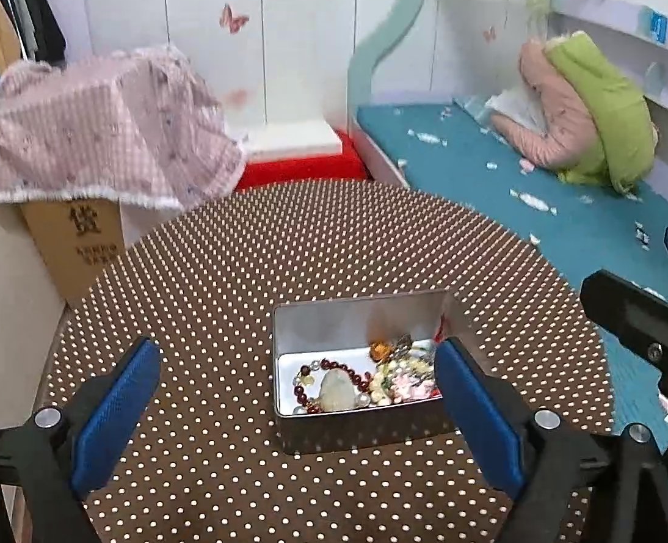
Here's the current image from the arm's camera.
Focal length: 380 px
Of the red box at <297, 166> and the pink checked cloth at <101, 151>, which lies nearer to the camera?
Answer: The pink checked cloth
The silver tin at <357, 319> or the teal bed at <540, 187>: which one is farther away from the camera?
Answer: The teal bed
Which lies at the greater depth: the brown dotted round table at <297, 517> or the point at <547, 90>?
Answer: The point at <547, 90>
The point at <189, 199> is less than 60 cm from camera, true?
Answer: No
